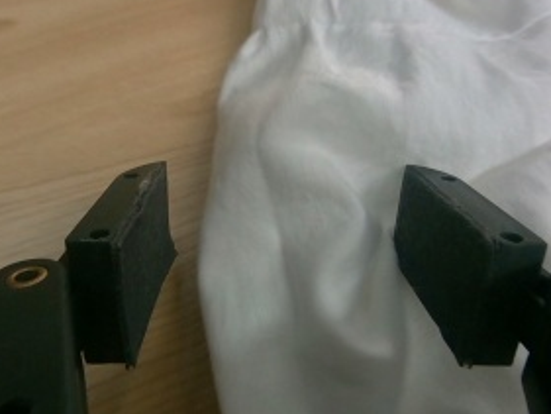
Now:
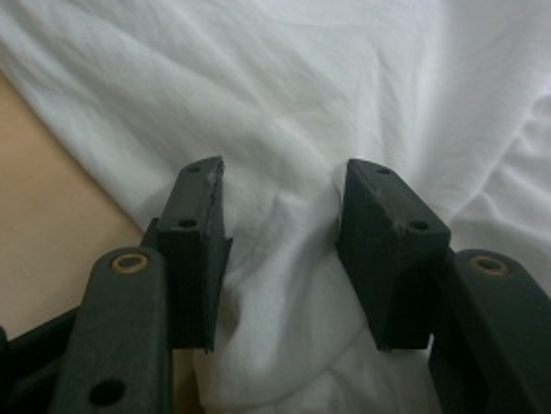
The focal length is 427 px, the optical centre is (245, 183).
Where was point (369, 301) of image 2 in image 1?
on the gripper
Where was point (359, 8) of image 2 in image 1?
out of view
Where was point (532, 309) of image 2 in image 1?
on the gripper
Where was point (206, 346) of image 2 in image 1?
on the gripper
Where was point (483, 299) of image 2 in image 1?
on the gripper
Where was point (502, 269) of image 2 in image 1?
on the gripper
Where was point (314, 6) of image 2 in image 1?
out of view
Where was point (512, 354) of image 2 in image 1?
on the gripper
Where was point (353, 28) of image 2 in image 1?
out of view
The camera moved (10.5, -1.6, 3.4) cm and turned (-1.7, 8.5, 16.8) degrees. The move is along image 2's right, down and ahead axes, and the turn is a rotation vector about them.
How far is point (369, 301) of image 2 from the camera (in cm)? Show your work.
In image 1: it moves with the camera, so can't triangulate
Depth ≈ 8.6 cm
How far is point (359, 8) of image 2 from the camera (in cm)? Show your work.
In image 1: out of view, so can't triangulate
Depth ≈ 17.0 cm
